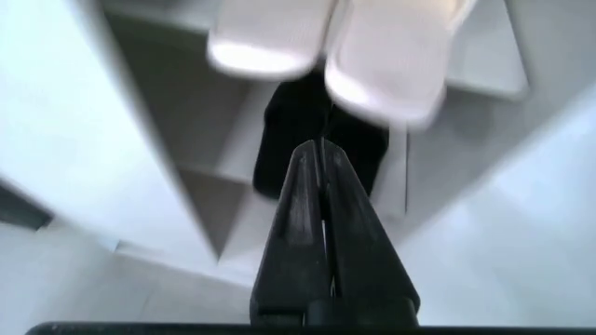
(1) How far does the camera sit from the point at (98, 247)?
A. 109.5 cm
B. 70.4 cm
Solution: B
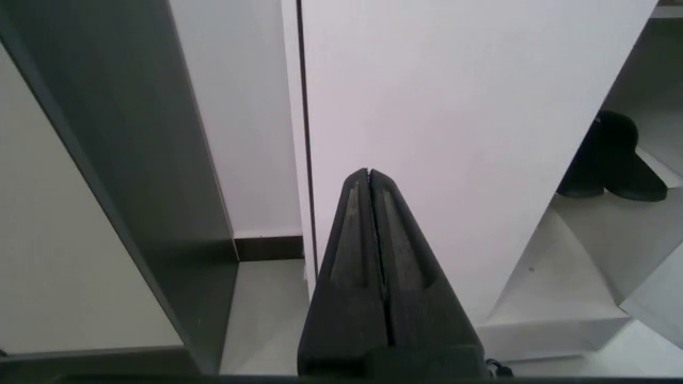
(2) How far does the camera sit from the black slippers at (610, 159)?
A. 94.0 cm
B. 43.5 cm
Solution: B
